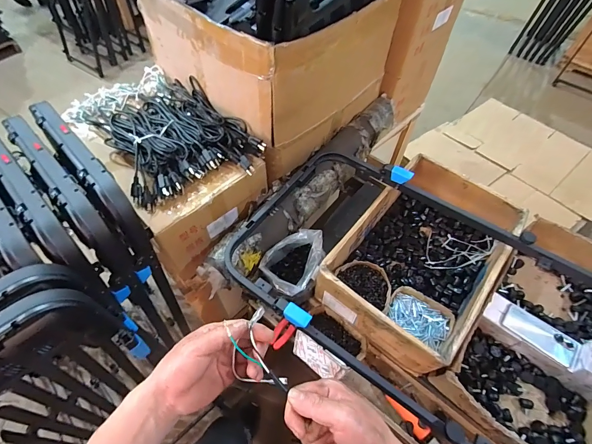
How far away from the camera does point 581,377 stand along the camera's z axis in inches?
29.38

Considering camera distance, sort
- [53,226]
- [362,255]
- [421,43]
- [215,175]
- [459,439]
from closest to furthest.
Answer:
[459,439]
[53,226]
[215,175]
[362,255]
[421,43]

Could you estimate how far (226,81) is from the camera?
795mm

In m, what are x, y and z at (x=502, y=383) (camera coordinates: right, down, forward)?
(0.499, 0.392, 0.764)

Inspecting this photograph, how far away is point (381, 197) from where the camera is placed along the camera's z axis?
90.0cm

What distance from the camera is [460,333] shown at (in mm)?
688

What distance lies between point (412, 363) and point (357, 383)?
157mm

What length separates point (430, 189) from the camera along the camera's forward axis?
1016 millimetres

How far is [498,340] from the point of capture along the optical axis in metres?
0.83

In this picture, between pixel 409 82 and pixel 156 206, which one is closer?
pixel 156 206

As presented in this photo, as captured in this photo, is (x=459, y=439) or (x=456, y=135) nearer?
(x=459, y=439)

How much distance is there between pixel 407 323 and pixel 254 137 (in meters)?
0.61

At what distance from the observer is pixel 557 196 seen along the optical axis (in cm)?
198.0

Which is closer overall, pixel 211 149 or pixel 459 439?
pixel 459 439

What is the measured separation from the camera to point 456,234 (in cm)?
100.6

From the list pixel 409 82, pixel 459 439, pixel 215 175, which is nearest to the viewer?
pixel 459 439

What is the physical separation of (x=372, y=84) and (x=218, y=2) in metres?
0.52

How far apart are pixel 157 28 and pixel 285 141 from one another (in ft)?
1.59

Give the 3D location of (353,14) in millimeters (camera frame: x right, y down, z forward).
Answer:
(134, -481, 747)

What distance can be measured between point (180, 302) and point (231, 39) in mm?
796

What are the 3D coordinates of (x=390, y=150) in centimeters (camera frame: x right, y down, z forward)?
(47.0, -35.5, 159.6)

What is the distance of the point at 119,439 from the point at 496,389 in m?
0.81

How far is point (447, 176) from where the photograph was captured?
965 mm
